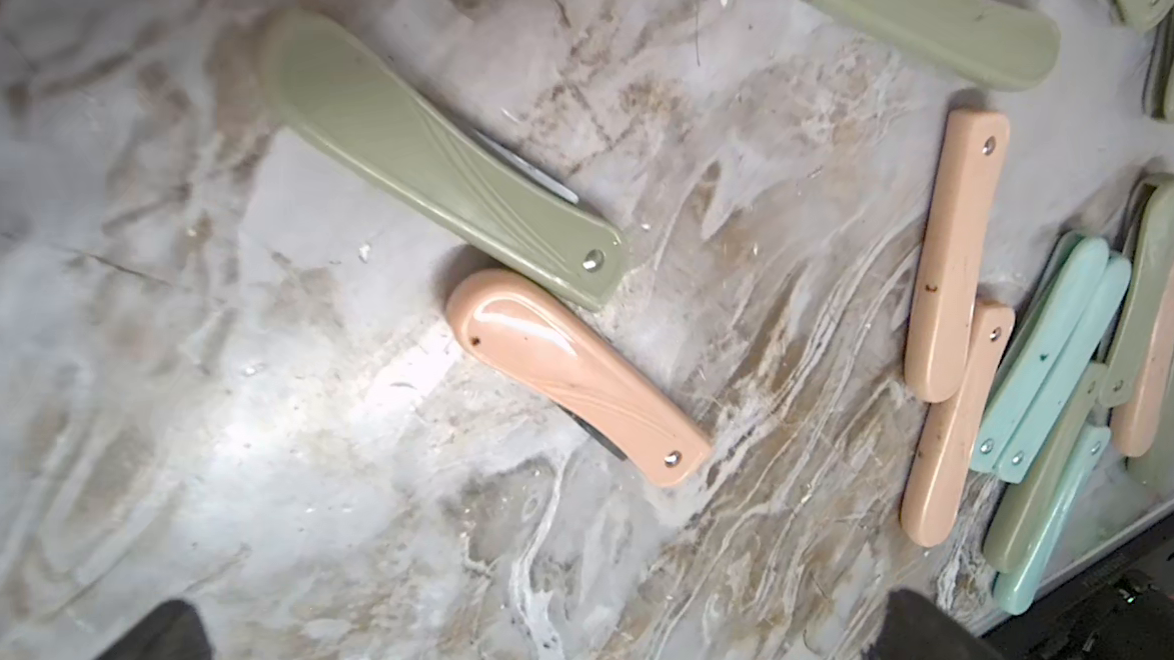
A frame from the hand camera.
Q1. Check whether the width of the sage green knife @ (426, 155) is under 0.05 m.
Options: Yes | No
A1. Yes

Q2. What's the physical length of the sage green knife @ (426, 155)?
Options: 0.202 m | 0.048 m | 0.098 m
A2. 0.098 m

Q3. How far should the jaws open to grab the pink knife @ (570, 389)?
Options: 0.020 m | 0.010 m | 0.040 m
A3. 0.020 m

Q4. I want to know how far the sage green knife @ (426, 155) is from the camera.
Options: 0.146 m | 0.062 m | 0.223 m | 0.095 m
A4. 0.146 m

Q5. Distance of the pink knife @ (570, 389) from the lens?
Options: 0.365 m | 0.179 m | 0.742 m
A5. 0.179 m

